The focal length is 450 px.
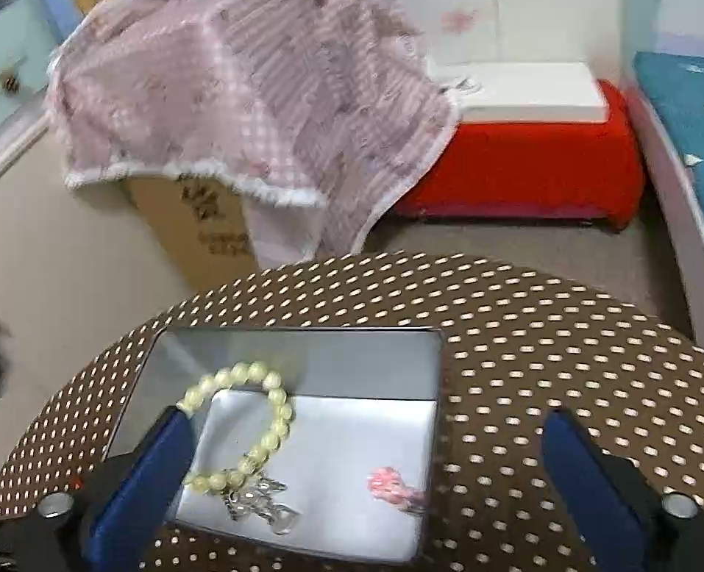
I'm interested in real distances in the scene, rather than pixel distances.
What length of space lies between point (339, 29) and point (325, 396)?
92.7 centimetres

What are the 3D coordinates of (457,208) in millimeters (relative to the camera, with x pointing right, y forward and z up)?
(293, 1227, 216)

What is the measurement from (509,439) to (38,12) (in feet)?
4.006

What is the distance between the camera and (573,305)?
24.2 centimetres

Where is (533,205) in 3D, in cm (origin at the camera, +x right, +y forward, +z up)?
(48.9, 114.8, 21.9)

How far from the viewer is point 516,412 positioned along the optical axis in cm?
21.2

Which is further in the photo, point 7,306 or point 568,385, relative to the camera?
point 7,306

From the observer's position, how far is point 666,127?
783mm

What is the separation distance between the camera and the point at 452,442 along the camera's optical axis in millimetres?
211

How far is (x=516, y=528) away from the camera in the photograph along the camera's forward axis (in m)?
0.174

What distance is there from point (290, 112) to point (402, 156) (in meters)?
0.385

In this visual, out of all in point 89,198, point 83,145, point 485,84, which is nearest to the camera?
point 83,145

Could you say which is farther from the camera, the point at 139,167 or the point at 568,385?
the point at 139,167

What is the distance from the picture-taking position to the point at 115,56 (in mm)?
697

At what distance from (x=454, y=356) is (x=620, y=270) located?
3.421ft

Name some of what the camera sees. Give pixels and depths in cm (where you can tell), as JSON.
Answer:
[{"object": "pale bead bracelet", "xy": [248, 422]}, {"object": "pink hair clip", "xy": [391, 482], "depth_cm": 20.3}, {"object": "grey metal tray", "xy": [293, 347], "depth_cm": 20.8}, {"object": "dotted table", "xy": [588, 335], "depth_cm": 22.7}]

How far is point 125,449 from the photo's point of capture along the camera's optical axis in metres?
0.181

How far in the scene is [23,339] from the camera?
770mm
